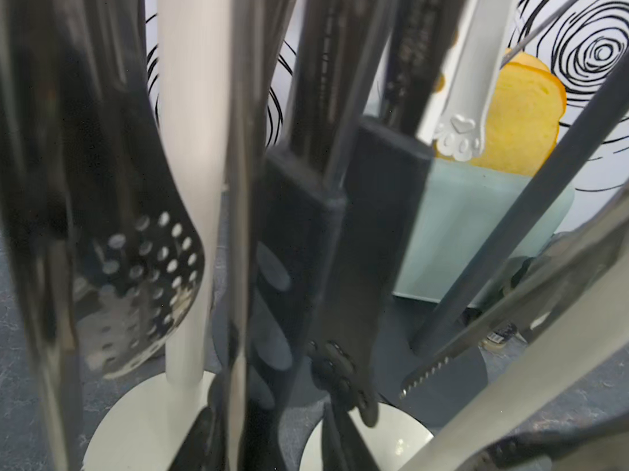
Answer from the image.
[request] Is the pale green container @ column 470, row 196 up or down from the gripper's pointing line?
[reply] down
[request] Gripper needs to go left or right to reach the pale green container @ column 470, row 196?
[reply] right
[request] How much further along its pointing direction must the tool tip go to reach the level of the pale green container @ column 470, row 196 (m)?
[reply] 0.255 m
